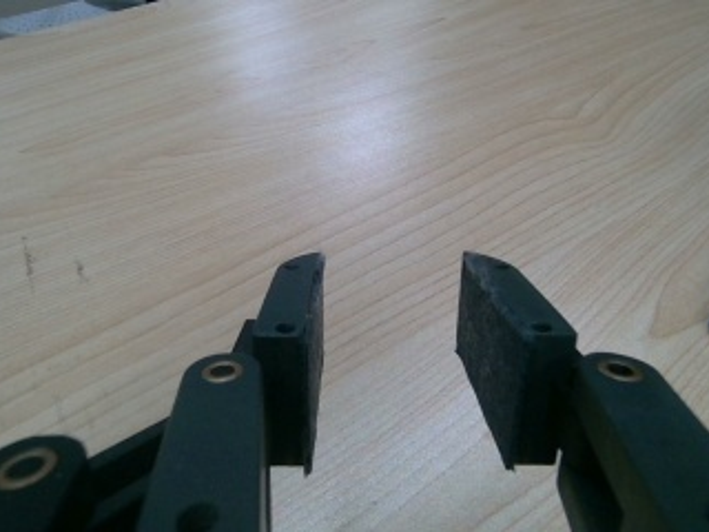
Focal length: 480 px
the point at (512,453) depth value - 81 mm
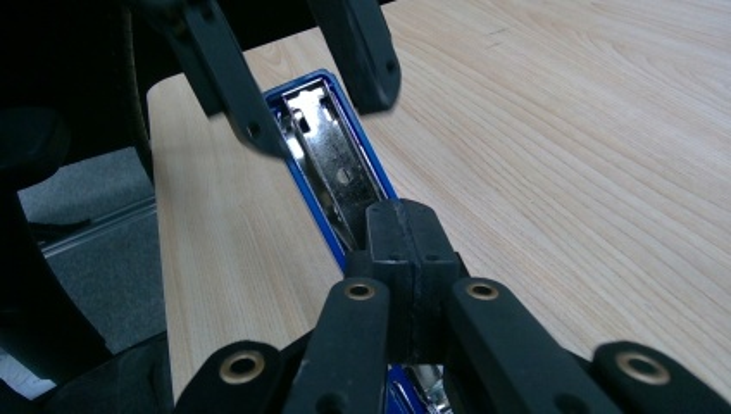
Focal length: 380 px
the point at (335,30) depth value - 106 mm
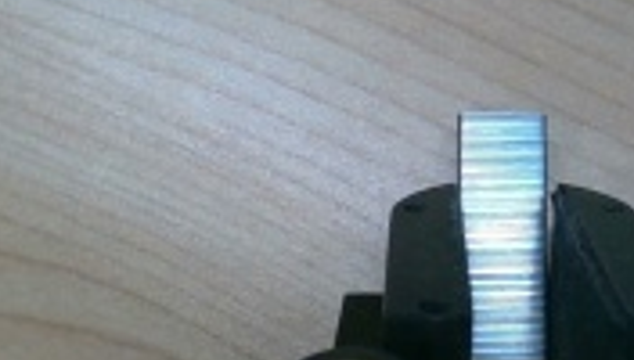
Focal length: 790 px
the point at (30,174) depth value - 128 mm
